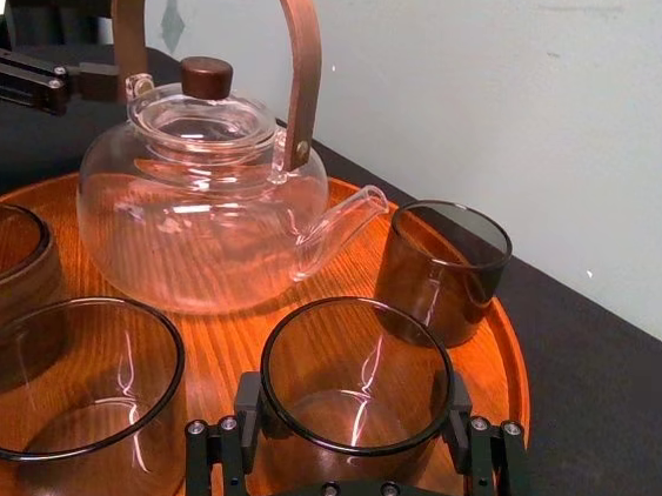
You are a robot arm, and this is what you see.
For this photo, is point x=548, y=156 or point x=194, y=312 closer to the camera?
Point x=194, y=312.
Find the depth of point x=369, y=52. In inches, please. A rough figure will do. Don't use digits.
Seventeen inches.
Tell me if point x=601, y=33 is nearer to the camera than 20 inches. Yes or no?
Yes.
I want to know how far point x=601, y=33 is from point x=534, y=94. In inches, please. A rough figure will do. Don't use digits.
Two inches.
Distance of point x=61, y=391 from the lens in inches? A rough figure will do. Don't use digits.
Seven inches.
